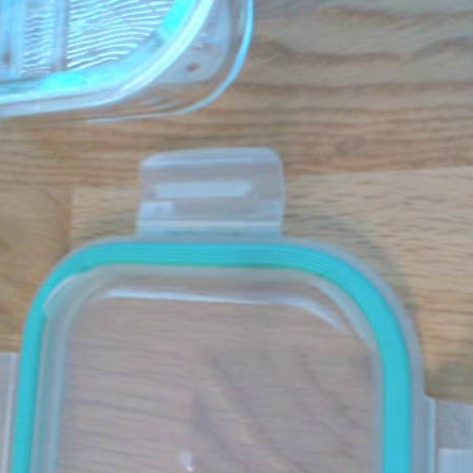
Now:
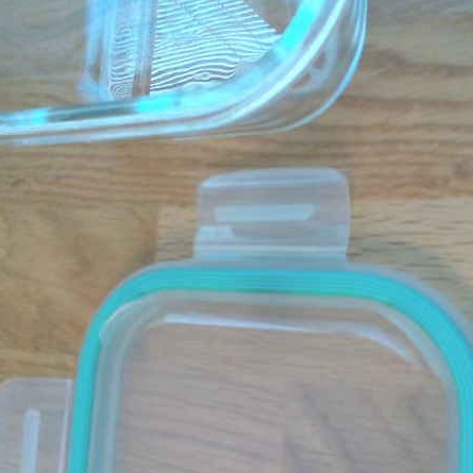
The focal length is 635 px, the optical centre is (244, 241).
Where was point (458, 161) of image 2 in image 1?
[338, 140]
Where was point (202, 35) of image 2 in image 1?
[109, 25]
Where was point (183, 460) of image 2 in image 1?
[100, 423]
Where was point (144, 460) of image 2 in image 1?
[63, 425]
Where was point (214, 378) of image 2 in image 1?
[127, 346]
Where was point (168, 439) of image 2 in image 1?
[86, 404]
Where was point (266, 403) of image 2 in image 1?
[175, 365]
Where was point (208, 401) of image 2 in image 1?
[123, 366]
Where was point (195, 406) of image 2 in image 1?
[110, 372]
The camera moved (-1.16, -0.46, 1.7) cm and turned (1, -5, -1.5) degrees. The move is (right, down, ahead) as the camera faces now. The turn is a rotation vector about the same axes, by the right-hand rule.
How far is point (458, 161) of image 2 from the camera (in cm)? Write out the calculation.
Same point in image 1: (338, 140)
Lens distortion: small
With the camera's turn undone = (338, 140) rotated by (-1, 5, 1.5) degrees = (398, 153)
Shift in x = 398 - 458 = -60 px
Pixels from centre = 398 - 244 = 154 px
Depth = (focal length * move right - pixels from centre * move ahead) / shift = (635 * (-1.16) - 154 * 1.7) / (-60) = (-736.6 - 261.8) / (-60) = -998.4 / (-60) = 16.6 cm
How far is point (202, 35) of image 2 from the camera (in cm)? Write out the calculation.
Same point in image 1: (109, 25)
Lens distortion: small
With the camera's turn undone = (109, 25) rotated by (-1, 5, 1.5) degrees = (172, 38)
Shift in x = 172 - 202 = -30 px
Pixels from centre = 172 - 244 = -72 px
Depth = (focal length * move right - pixels from centre * move ahead) / shift = (635 * (-1.16) - (-72) * 1.7) / (-30) = (-736.6 - (-122.4)) / (-30) = -614.2 / (-30) = 20.5 cm
